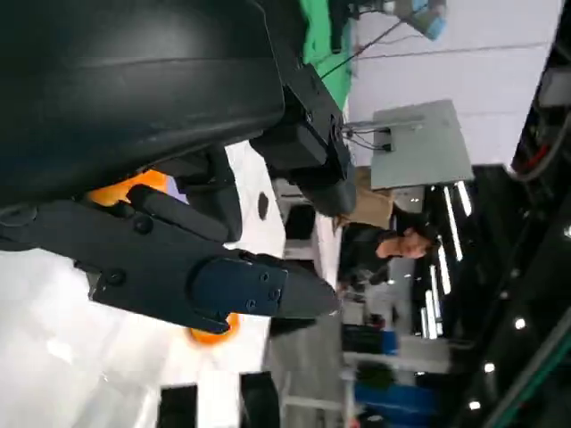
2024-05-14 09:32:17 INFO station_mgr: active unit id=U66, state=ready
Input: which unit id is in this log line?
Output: U66
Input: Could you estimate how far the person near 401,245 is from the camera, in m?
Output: Around 1.98 meters.
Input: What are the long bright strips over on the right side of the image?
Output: ceiling lights
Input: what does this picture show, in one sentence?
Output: A sideways wrist-camera view of a black gripper above a white surface, with a person and rows of ceiling lights in a blurry indoor background.
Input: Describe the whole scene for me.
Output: A black gripper fills much of the left side, over a bright white surface with a couple of orange things partly hidden behind it. The view is turned sideways, and the background is a large indoor space with a dark ceiling, rows of strip lights and a person. There's also a white wall or panel with a grey box on it and something bright green near the top.
